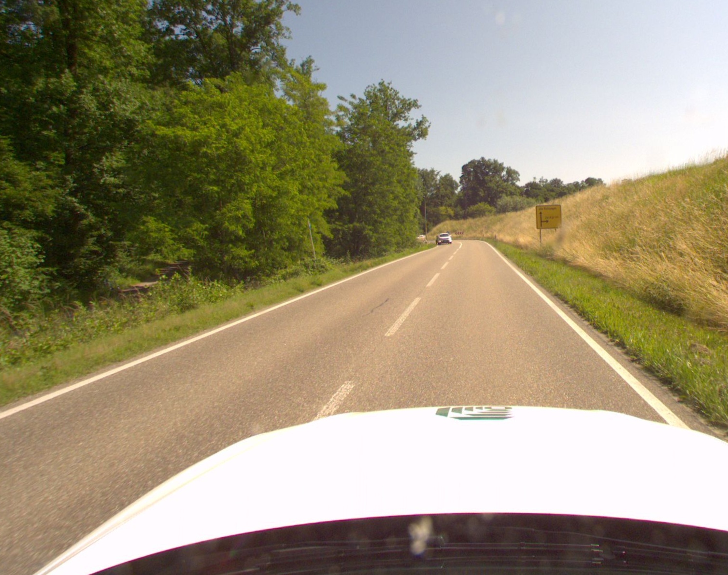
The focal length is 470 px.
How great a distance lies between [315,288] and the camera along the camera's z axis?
43.9ft

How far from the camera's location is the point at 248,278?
65.9 feet

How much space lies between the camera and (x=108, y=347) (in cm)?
692

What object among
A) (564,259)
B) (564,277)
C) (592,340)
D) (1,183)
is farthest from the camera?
(1,183)

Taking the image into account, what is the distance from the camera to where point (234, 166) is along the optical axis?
18.5 meters

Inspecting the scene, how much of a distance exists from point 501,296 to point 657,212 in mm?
8934

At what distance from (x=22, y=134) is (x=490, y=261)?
2297cm

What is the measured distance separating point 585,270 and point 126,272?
105 ft

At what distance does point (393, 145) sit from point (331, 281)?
2213 cm

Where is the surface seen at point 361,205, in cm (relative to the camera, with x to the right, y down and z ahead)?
(3, -568, 3323)

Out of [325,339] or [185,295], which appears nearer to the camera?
[325,339]

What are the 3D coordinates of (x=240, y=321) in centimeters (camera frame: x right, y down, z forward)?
(-202, 54, 901)

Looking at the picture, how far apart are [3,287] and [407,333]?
72.4 ft

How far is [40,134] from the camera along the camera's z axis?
27.5 metres

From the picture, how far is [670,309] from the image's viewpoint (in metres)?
8.19

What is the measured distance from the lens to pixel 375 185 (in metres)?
33.5

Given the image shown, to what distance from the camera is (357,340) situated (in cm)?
681

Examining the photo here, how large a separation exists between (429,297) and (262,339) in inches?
174

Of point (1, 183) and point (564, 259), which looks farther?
point (1, 183)

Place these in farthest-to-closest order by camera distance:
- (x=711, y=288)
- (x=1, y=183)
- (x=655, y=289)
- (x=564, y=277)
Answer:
(x=1, y=183), (x=564, y=277), (x=655, y=289), (x=711, y=288)

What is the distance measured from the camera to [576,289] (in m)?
9.42

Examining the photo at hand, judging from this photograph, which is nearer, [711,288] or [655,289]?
[711,288]

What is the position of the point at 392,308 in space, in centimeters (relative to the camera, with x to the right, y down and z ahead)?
(62, 40, 941)
